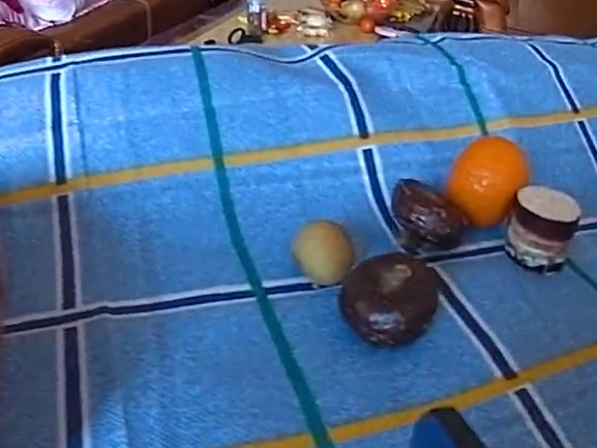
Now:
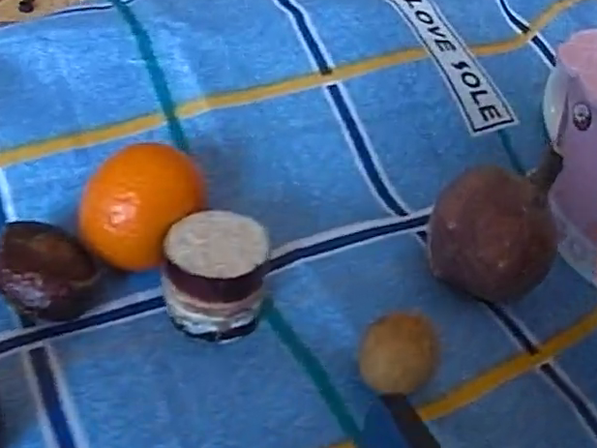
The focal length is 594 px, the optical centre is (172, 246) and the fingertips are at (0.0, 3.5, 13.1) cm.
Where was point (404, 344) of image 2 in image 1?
out of view
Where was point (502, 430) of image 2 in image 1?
out of view
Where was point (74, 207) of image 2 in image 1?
[436, 177]
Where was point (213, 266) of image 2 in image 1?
[555, 214]
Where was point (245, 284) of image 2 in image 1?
[571, 230]
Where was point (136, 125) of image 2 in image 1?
[462, 130]
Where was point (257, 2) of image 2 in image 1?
[526, 55]
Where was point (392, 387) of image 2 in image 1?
out of view
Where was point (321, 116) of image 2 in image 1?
[575, 142]
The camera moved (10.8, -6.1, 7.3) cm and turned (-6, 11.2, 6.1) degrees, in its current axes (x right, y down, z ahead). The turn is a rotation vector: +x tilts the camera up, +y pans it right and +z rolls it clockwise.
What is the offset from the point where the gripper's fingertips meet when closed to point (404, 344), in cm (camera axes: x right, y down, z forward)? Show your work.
Match in image 1: out of view, so can't triangulate
Estimated depth ≈ 16.6 cm
Right of the camera ≈ 6.9 cm
Down from the camera ≈ 2.9 cm
From the fingertips = (right, down, depth) - fingertips = (6.9, 2.9, 16.6) - (0.0, 3.5, 13.1) = (6.9, -0.6, 3.5) cm
Would closing now pinch that exact spot? no
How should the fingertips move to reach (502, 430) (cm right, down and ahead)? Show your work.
Match in image 1: out of view, so can't triangulate
Estimated depth ≈ 15.7 cm
Right of the camera ≈ 10.2 cm
Down from the camera ≈ 5.7 cm
From the fingertips = (right, down, depth) - fingertips = (10.2, 5.7, 15.7) - (0.0, 3.5, 13.1) = (10.2, 2.2, 2.6) cm
Would closing now pinch that exact spot? no
